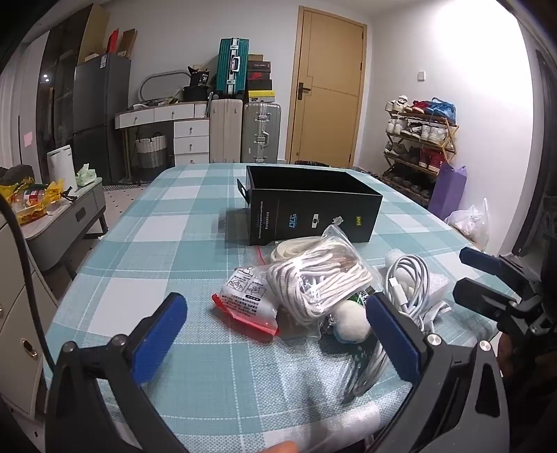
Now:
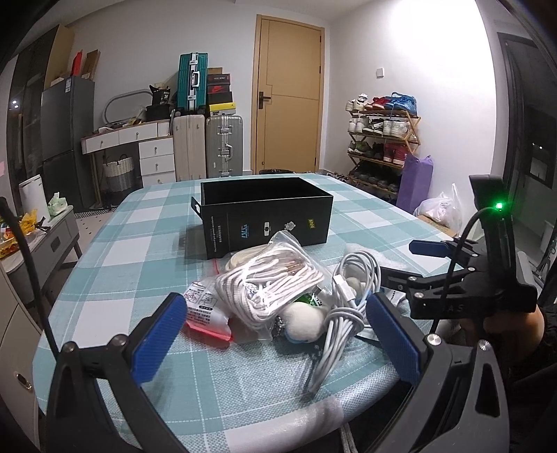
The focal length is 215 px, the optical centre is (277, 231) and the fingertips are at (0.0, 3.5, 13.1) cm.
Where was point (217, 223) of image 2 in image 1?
[266, 209]
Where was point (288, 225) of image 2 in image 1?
[336, 220]
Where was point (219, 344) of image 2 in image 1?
[262, 337]
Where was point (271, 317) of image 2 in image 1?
[324, 314]
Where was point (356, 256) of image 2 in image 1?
[408, 259]
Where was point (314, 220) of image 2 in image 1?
[361, 217]
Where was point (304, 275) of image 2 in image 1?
[356, 273]
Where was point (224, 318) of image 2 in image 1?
[272, 311]
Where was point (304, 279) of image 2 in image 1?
[356, 277]
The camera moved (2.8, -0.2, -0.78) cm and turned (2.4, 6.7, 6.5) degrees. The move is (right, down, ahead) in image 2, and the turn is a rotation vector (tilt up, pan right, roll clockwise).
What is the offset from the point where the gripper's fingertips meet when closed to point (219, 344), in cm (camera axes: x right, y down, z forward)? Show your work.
In image 1: (262, 337)
Lens distortion: too large to triangulate
Depth ≈ 15.5 cm
Right of the camera ≈ -4.8 cm
Down from the camera ≈ 9.3 cm
From the fingertips = (right, down, depth) - fingertips = (-4.8, 9.3, 15.5) - (0.0, 3.5, 13.1) = (-4.8, 5.8, 2.4) cm
Between the fingers? no
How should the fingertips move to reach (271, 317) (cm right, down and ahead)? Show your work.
In image 1: (324, 314)
Lens distortion: too large to triangulate
Depth ≈ 15.2 cm
Right of the camera ≈ -0.5 cm
Down from the camera ≈ 6.4 cm
From the fingertips = (right, down, depth) - fingertips = (-0.5, 6.4, 15.2) - (0.0, 3.5, 13.1) = (-0.5, 2.9, 2.1) cm
Between the fingers? no
